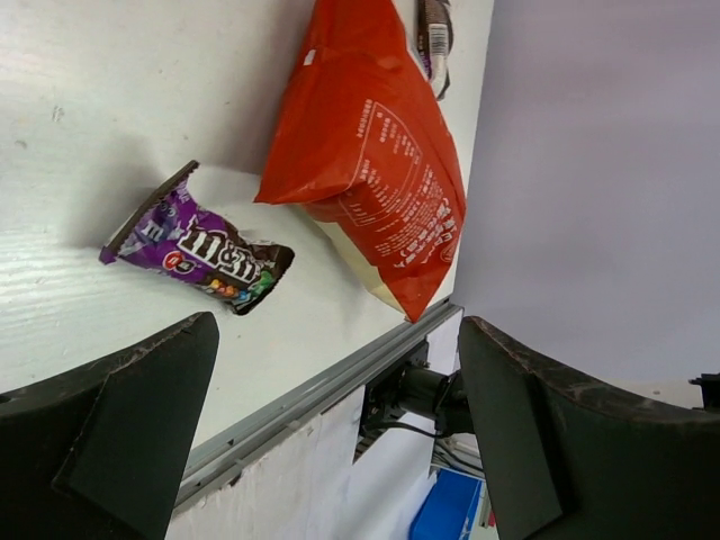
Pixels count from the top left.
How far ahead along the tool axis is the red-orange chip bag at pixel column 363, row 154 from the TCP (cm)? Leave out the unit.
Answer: 13.2
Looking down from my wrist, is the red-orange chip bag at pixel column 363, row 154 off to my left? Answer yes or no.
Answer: No.
